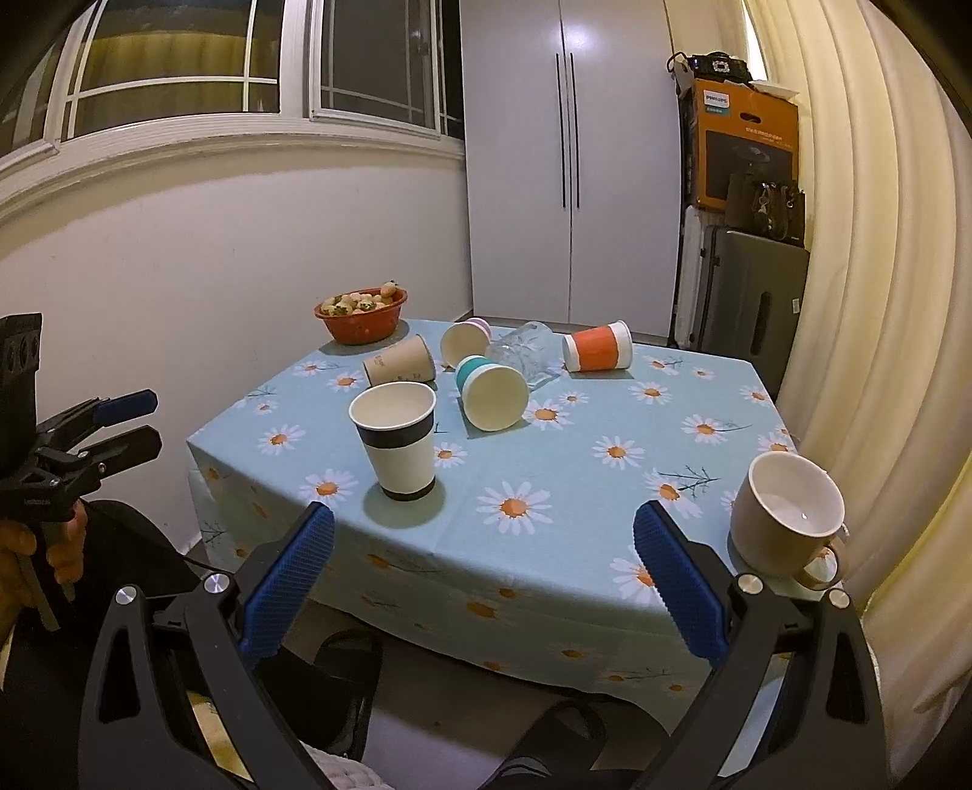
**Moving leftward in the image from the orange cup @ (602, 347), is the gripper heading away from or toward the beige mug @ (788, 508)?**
away from

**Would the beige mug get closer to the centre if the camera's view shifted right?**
yes

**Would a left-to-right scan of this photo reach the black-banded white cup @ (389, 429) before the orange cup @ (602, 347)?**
yes

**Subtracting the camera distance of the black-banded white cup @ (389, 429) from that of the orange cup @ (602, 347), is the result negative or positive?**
positive

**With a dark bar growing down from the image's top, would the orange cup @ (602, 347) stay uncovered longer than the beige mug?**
no

